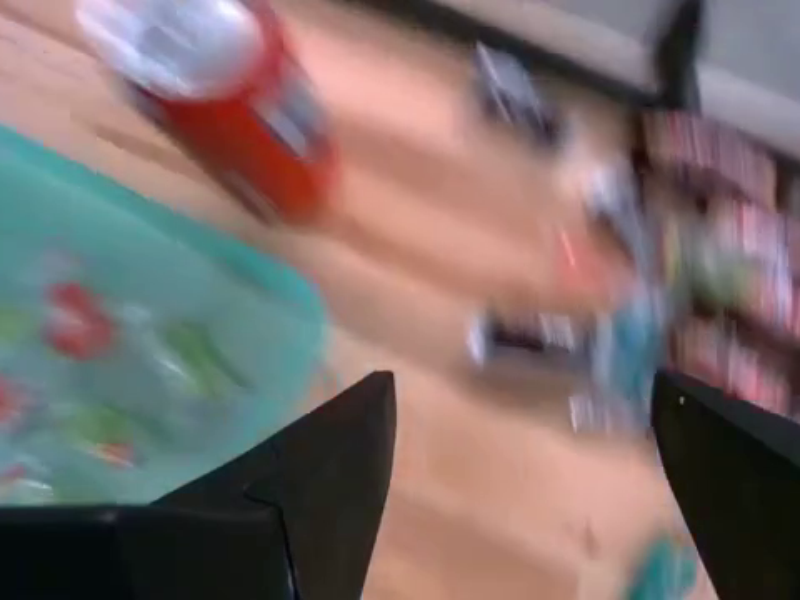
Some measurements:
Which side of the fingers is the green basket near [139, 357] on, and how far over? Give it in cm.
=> Approximately 19.3 cm to the left.
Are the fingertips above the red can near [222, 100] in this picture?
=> No.
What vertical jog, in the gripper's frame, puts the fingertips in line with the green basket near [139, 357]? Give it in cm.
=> Go 7.4 cm down.
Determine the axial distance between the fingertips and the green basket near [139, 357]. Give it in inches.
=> 6.3 in ahead.
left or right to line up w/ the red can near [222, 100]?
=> Left, that's it.
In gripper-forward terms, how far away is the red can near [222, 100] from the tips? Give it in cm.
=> Something like 11.0 cm.
